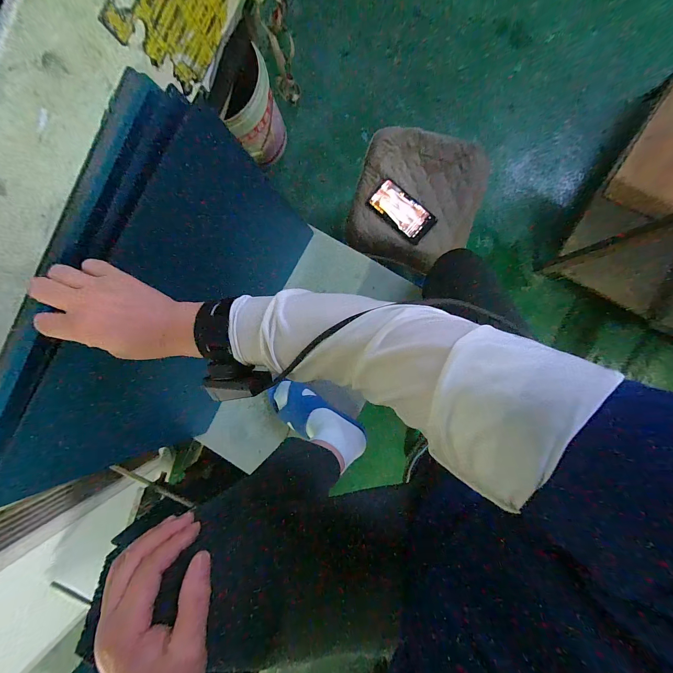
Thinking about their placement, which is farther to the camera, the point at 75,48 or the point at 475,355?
the point at 75,48

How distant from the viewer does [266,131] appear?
104.8 cm

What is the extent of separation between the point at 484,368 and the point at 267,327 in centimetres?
18.0

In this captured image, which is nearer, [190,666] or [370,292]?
[190,666]

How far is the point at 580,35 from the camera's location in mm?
573

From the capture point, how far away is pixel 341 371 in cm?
25.9

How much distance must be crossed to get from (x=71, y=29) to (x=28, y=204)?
16.8 centimetres

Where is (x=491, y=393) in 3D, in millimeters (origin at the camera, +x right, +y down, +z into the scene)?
(82, 30, 160)

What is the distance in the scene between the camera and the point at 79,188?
353mm

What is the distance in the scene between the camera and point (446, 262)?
2.007ft

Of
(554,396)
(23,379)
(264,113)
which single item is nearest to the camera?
(554,396)

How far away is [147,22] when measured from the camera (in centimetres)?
32.8

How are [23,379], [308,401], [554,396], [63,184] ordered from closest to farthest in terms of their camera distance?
[554,396]
[63,184]
[23,379]
[308,401]

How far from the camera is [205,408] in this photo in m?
0.74

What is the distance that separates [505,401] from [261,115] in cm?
116.8

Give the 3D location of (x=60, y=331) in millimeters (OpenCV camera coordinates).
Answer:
(-268, -5, 296)

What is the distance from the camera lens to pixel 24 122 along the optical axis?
11.12 inches

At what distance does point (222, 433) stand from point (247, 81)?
97.7 cm

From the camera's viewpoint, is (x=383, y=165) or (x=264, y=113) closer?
(x=383, y=165)

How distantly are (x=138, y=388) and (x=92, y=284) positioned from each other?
381 mm

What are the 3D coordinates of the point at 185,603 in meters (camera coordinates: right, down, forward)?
(-0.123, 0.218, 0.250)

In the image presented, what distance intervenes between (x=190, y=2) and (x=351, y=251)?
45.1 centimetres

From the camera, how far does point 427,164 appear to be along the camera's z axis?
29.72 inches
